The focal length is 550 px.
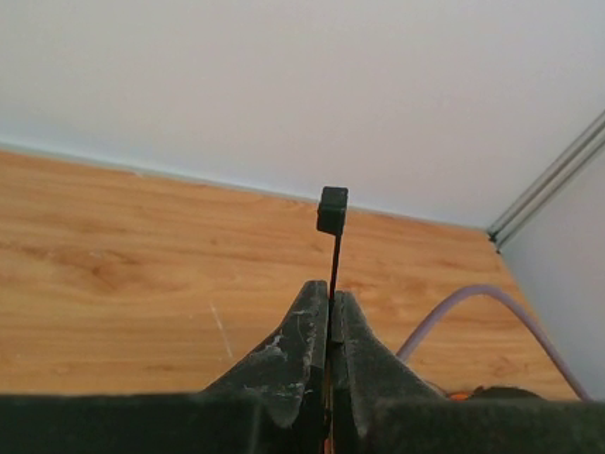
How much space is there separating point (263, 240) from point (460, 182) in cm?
38.9

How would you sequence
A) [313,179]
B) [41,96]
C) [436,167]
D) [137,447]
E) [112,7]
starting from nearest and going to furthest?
[137,447]
[112,7]
[41,96]
[313,179]
[436,167]

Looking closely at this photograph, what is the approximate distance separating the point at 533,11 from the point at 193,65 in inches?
16.94

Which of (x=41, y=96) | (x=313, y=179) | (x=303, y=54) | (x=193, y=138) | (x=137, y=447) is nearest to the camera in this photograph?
(x=137, y=447)

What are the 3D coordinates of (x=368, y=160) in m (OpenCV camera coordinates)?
(0.097, -0.098, 0.803)

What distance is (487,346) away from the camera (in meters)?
0.76

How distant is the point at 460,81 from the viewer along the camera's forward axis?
73.7 centimetres

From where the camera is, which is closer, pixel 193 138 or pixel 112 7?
pixel 112 7

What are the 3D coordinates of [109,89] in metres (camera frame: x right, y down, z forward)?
(-0.209, -0.149, 0.607)

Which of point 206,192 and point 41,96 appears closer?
point 41,96

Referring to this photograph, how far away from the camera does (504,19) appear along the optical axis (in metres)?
0.68

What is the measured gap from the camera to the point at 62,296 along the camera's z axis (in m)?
0.51

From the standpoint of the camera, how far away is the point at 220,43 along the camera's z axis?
601 millimetres

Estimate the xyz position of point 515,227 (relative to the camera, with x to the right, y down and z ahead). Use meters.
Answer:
(0.398, 0.001, 1.010)

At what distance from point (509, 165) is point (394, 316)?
374 mm

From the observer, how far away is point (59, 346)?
0.47 meters

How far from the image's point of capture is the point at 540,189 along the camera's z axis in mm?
959

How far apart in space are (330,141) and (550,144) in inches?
15.86

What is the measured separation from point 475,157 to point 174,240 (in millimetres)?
501

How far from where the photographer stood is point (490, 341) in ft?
2.52

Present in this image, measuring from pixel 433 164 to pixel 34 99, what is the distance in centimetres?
55.3

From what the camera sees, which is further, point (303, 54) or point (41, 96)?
point (303, 54)

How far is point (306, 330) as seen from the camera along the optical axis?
0.11m
